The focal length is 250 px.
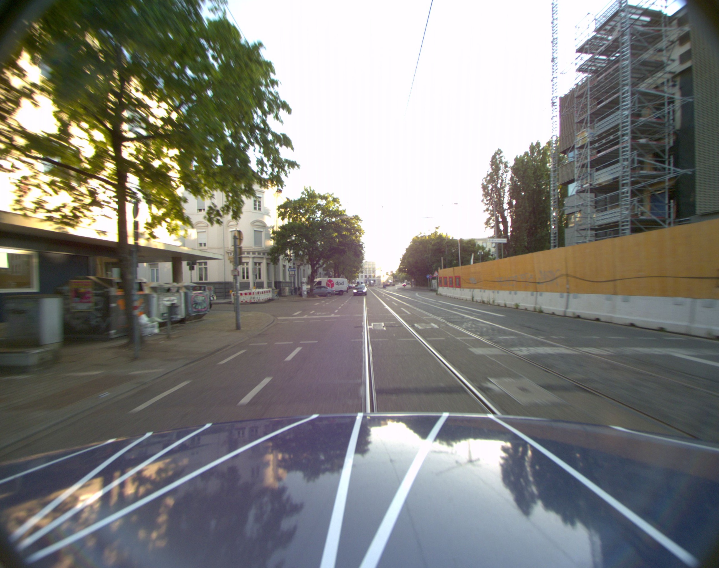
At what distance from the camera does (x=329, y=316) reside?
1324cm

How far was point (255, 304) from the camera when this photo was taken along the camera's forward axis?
22.5 meters

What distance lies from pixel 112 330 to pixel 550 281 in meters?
16.6

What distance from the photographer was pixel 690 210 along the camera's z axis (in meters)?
16.4

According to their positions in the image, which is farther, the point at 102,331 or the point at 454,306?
the point at 454,306

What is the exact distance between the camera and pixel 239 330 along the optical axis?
912cm

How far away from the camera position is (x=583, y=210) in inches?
915

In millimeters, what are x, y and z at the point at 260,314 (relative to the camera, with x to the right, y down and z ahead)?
(-5732, 1563, 14336)

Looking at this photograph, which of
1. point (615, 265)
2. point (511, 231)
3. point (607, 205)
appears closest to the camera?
point (615, 265)

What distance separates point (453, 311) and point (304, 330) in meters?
8.39

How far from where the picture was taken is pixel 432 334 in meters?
8.13

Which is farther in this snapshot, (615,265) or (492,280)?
(492,280)

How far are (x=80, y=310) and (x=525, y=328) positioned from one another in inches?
533

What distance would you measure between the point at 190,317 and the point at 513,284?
16453 mm

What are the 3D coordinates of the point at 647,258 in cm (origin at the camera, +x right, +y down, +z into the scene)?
(885, -86, 781)

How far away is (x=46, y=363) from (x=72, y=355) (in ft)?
5.11

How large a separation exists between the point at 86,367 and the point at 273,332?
15.9 feet

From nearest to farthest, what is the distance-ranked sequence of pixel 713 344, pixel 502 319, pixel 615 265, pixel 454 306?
pixel 713 344
pixel 615 265
pixel 502 319
pixel 454 306

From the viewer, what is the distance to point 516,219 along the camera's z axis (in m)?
40.1

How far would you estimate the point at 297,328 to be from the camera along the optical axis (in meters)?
10.1

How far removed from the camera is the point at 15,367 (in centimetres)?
453

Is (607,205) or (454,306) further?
(607,205)

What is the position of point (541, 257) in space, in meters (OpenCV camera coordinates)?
(8.78, -1.41, 12.32)
